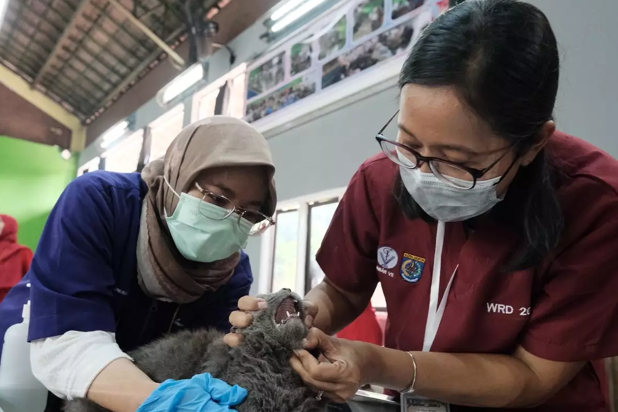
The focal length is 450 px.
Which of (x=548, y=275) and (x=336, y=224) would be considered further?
(x=336, y=224)

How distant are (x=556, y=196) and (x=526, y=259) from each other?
16 cm

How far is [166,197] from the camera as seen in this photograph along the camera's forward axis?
1305mm

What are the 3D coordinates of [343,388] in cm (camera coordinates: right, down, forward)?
(7, 35, 86)

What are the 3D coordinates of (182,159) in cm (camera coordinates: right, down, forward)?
(-37, -13, 130)

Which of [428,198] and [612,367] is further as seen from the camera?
[612,367]

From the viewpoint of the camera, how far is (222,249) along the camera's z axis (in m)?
1.31

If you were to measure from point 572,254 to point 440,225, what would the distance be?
31 centimetres

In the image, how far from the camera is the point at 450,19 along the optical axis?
1.01 meters

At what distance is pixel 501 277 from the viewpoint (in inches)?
45.6

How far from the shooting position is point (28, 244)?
28.6ft

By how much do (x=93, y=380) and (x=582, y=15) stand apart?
284 cm

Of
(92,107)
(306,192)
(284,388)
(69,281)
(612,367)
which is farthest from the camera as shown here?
(92,107)

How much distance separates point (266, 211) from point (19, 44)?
949cm

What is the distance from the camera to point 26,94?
371 inches

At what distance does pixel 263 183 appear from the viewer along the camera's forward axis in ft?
4.29

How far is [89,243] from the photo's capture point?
3.68 ft

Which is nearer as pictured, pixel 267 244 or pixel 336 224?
pixel 336 224

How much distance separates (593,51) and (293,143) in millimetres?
2466

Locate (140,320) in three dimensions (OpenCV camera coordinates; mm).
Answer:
(-504, 340, 1311)

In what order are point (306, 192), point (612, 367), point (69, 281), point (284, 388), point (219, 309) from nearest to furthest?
point (284, 388)
point (69, 281)
point (219, 309)
point (612, 367)
point (306, 192)

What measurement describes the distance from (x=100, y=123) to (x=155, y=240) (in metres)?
9.38

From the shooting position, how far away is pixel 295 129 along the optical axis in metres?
4.30
